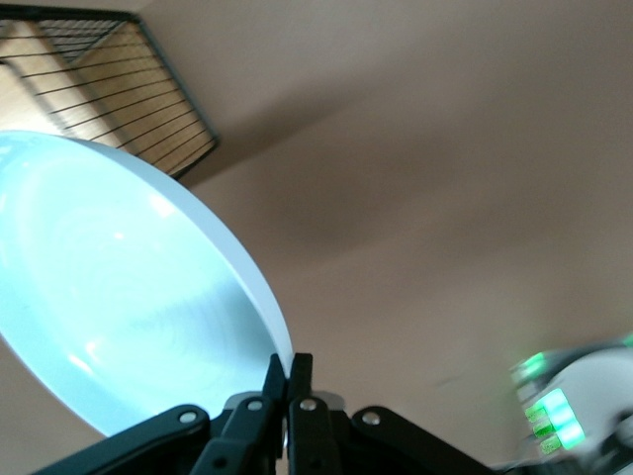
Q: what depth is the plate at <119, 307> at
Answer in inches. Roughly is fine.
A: 8 in.
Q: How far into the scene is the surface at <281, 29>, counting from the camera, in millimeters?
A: 395 mm.
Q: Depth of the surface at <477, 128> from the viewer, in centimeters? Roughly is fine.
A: 42 cm.
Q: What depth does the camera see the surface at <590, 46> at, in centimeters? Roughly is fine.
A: 37 cm.
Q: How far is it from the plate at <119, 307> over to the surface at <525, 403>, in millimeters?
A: 675 mm.
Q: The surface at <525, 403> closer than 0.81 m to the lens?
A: Yes.
